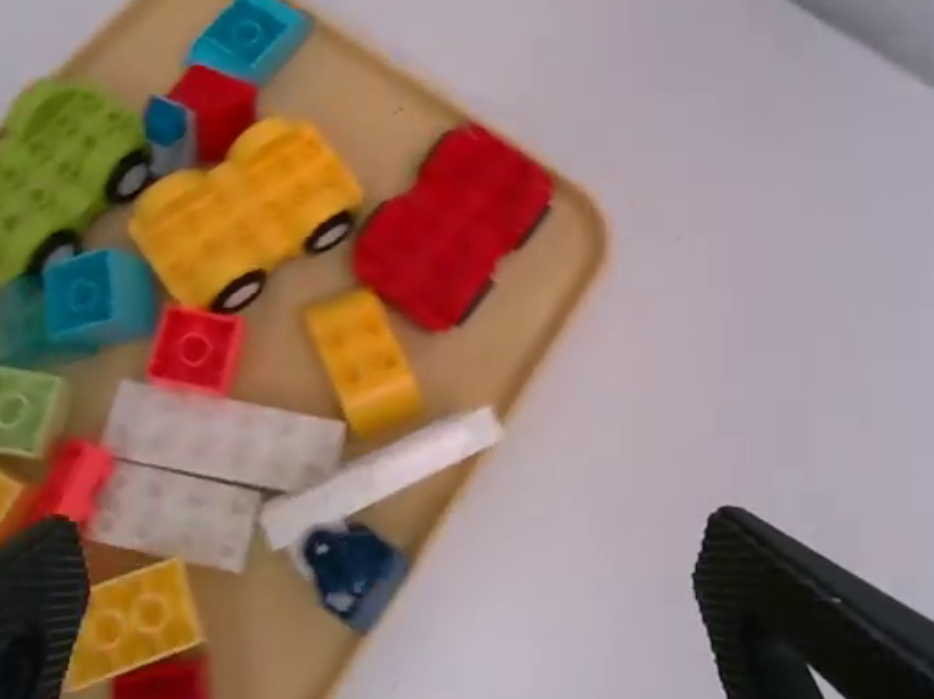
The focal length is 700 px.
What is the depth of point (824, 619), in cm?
6.9
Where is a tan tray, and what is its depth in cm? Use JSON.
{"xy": [548, 289], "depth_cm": 33.2}
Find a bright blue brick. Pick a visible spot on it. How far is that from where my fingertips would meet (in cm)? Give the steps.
Where the fingertips would meet: at (394, 552), depth ≈ 9.5 cm
Bright blue brick: at (246, 36), depth ≈ 33.6 cm
Ahead = object depth − fingertip depth = 33.6 − 9.5 = 24.1 cm
Right of the fingertips ≈ -7.0 cm
Down from the fingertips ≈ -16.2 cm
Straight-line distance = √(ahead² + right² + down²) = √(24.1² + (-7.0)² + (-16.2)²) = 29.9 cm
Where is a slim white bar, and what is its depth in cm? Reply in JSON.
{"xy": [394, 475], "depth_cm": 26.2}
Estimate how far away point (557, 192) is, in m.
0.35
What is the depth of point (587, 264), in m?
0.34
